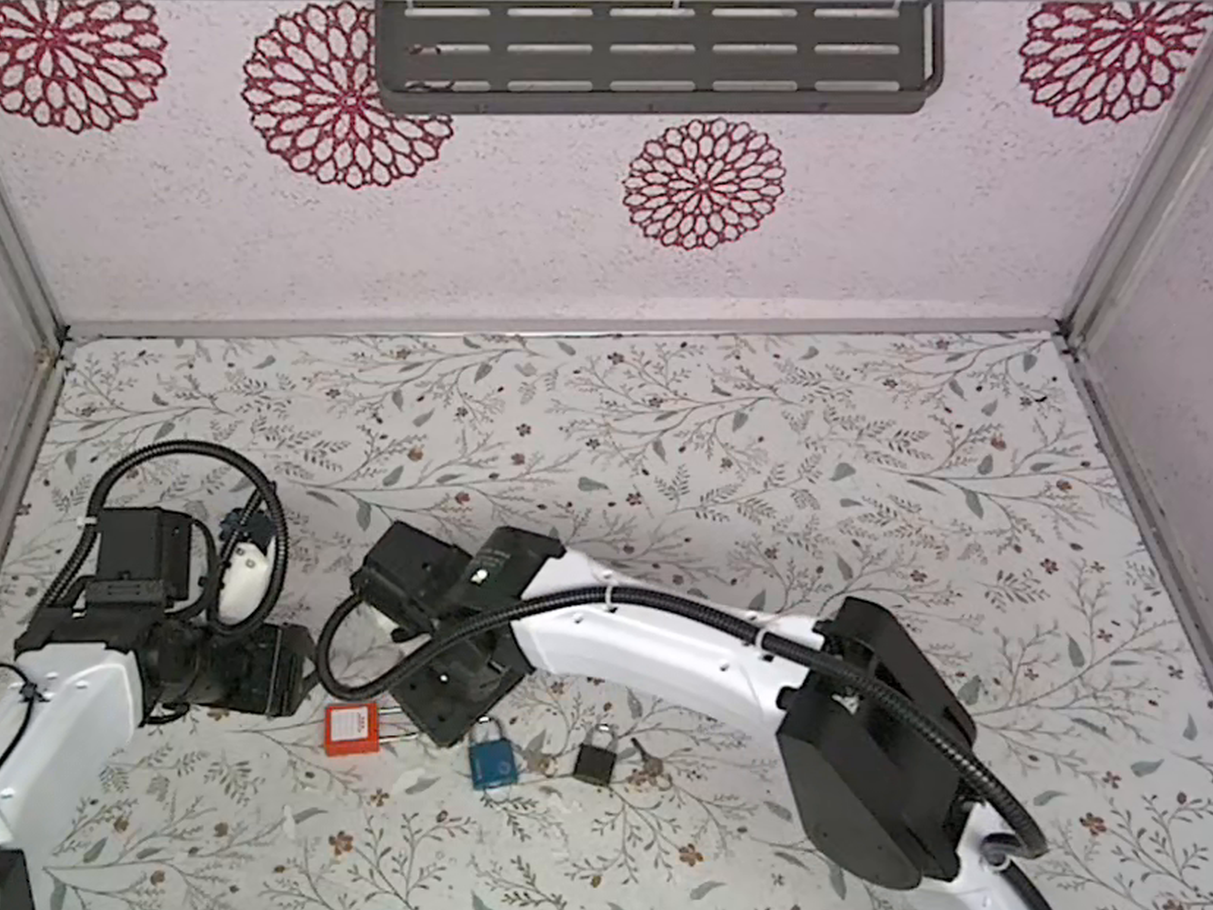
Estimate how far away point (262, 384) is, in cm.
117.9
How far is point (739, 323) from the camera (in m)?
1.275
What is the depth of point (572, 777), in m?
0.904
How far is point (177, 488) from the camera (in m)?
1.097
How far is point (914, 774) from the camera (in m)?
0.559
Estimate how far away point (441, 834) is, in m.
0.882
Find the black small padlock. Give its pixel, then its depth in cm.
(598, 767), 91.5 cm
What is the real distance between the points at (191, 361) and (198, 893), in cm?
57.9
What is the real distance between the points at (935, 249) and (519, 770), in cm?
73.7
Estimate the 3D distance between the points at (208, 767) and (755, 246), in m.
0.774
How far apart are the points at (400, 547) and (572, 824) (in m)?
0.311
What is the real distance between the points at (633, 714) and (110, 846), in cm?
44.1
